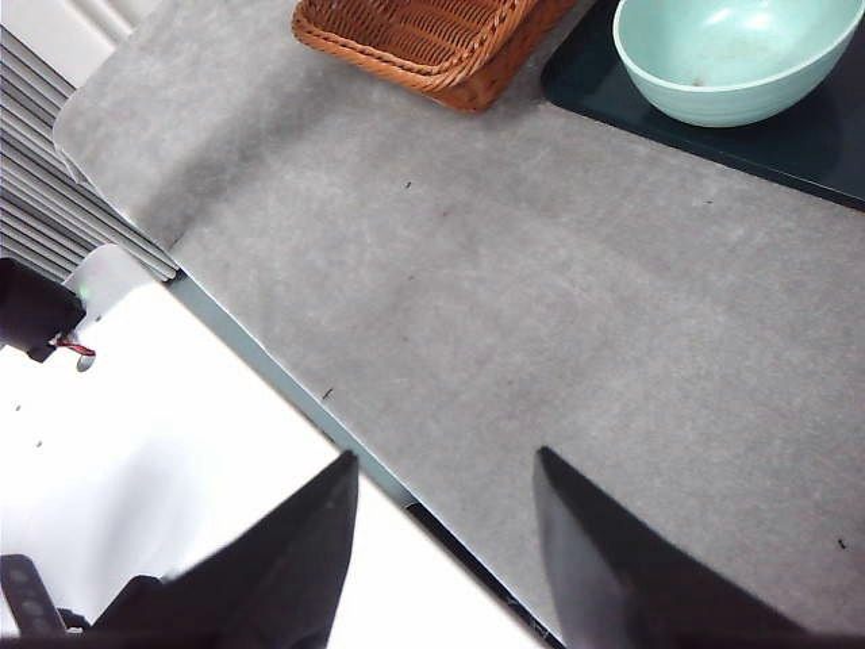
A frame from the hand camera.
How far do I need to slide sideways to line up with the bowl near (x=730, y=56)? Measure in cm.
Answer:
It's 17.1 cm to the right.
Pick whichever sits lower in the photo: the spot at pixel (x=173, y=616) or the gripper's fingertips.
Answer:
The spot at pixel (x=173, y=616) is lower in the photo.
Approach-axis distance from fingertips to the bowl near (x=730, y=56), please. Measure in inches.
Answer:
Roughly 11.6 in ahead of the tips.
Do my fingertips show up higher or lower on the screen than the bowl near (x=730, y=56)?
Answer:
The fingertips are lower in the picture.
